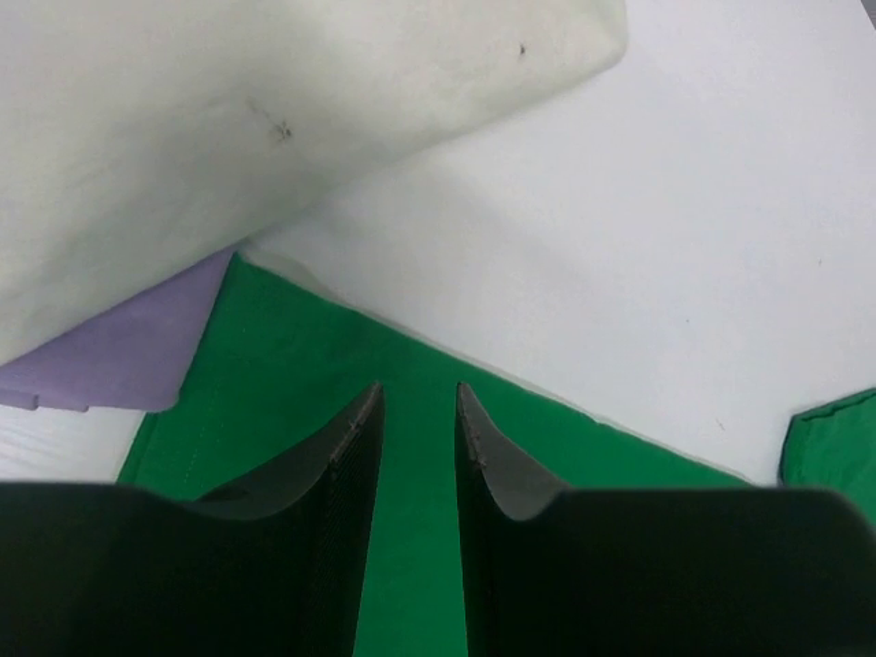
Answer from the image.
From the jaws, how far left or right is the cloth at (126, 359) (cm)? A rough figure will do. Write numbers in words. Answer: Eight centimetres left
